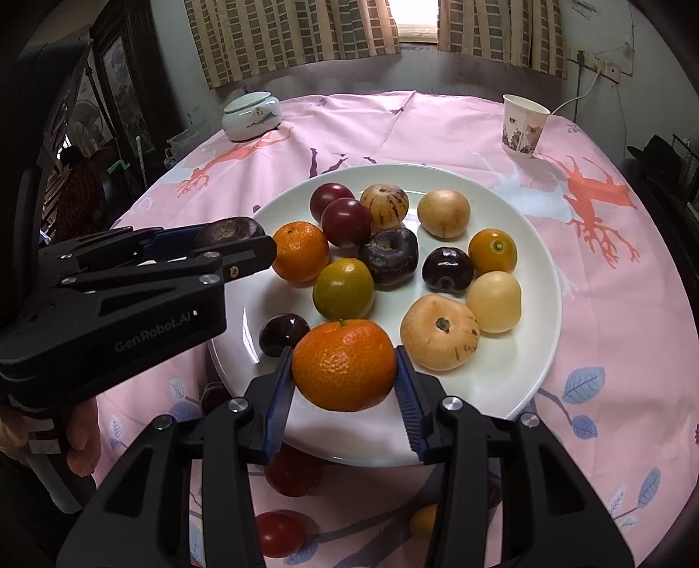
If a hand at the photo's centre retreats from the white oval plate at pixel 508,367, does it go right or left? left
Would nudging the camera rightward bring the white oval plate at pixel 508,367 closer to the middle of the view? yes
